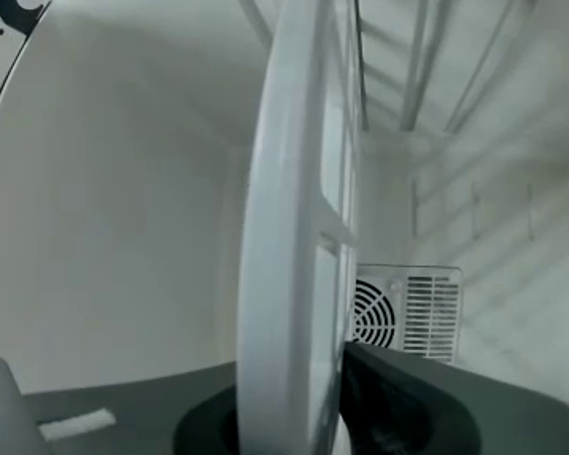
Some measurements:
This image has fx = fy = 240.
which one closer to camera, pixel (x=131, y=166) or the round fan vent at (x=375, y=312)?
1: pixel (x=131, y=166) 2: the round fan vent at (x=375, y=312)
1: pixel (x=131, y=166)
Between the round fan vent at (x=375, y=312) and pixel (x=202, y=185), how far is it?
1: 19.6 centimeters 2: 35.6 centimeters
1: 19.6 centimeters
Depth estimate for pixel (x=485, y=298), please.
1: 59.5 centimeters 2: 8.6 centimeters 3: 16.3 centimeters 4: 31.2 centimeters
3: 16.3 centimeters
Tell me by how much pixel (x=202, y=185) is farther from the camera than pixel (x=414, y=231).
1: 3.9 centimeters 2: 1.8 centimeters
1: 3.9 centimeters
Which has the larger depth value, pixel (x=124, y=271) or pixel (x=170, y=182)?
1: pixel (x=124, y=271) 2: pixel (x=170, y=182)
2: pixel (x=170, y=182)
Estimate the camera's range to pixel (x=369, y=201).
1: 20.2 centimeters 2: 10.6 centimeters 3: 73.2 centimeters 4: 38.5 centimeters
1: 20.2 centimeters
What's the 3D distance pixel (x=369, y=201) to pixel (x=485, y=298)?
1: 14.2 centimeters 2: 29.7 centimeters
1: 14.2 centimeters
